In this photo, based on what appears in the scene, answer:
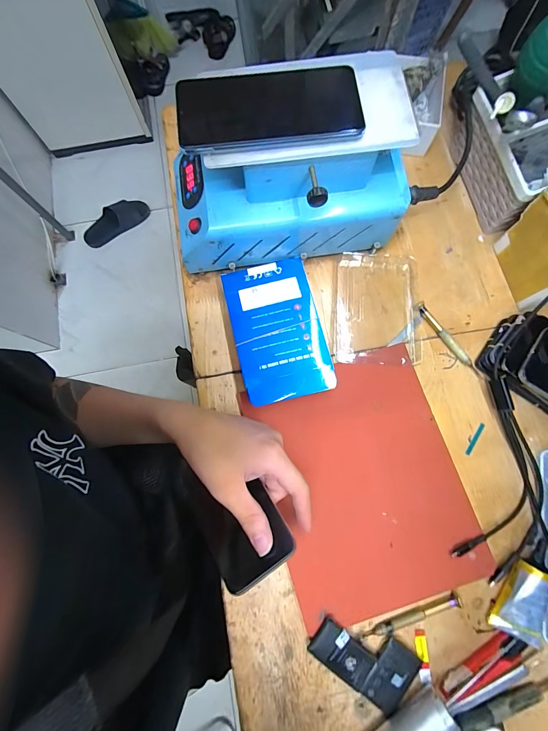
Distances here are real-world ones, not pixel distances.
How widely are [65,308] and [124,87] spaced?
0.996 m

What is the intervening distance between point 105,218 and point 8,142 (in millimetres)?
456

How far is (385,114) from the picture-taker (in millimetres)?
277

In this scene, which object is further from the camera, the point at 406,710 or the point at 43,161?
the point at 43,161

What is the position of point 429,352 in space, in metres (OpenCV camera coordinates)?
(0.182, -0.015, 0.373)

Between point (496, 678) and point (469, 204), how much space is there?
0.512 metres

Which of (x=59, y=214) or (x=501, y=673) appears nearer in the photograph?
(x=501, y=673)

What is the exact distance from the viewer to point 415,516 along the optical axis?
329 mm

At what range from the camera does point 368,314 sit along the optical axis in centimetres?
37.8

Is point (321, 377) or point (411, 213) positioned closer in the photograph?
point (321, 377)

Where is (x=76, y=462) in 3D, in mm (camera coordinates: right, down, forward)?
(-204, 100, 329)

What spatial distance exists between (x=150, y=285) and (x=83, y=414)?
1015 millimetres

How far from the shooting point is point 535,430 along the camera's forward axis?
13.83 inches

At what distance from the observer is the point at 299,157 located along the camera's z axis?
27.6 cm

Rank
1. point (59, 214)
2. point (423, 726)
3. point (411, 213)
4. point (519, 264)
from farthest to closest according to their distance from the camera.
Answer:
point (59, 214) → point (411, 213) → point (519, 264) → point (423, 726)

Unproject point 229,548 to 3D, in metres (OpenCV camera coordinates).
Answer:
(-0.046, 0.189, 0.330)

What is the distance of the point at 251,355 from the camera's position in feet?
1.155

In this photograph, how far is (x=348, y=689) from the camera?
12.13 inches

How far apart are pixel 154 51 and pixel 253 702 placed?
7.285ft

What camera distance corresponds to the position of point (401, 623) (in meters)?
0.312

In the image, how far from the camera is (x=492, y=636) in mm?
313

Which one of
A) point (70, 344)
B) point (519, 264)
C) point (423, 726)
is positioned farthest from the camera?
point (70, 344)

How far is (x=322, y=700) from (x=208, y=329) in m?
0.394
